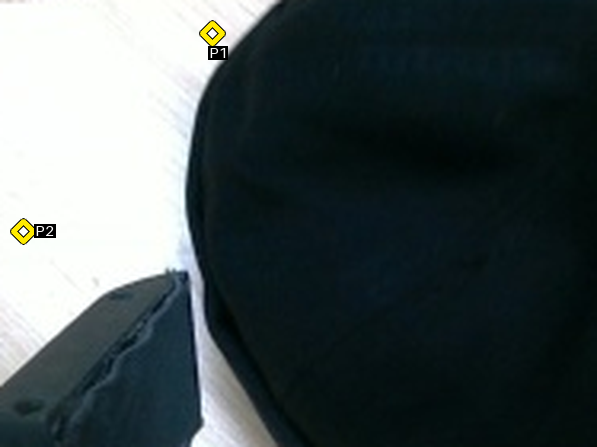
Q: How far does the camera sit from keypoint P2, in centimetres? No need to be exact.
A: Approximately 22 cm
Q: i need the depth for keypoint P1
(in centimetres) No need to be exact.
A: Approximately 24 cm
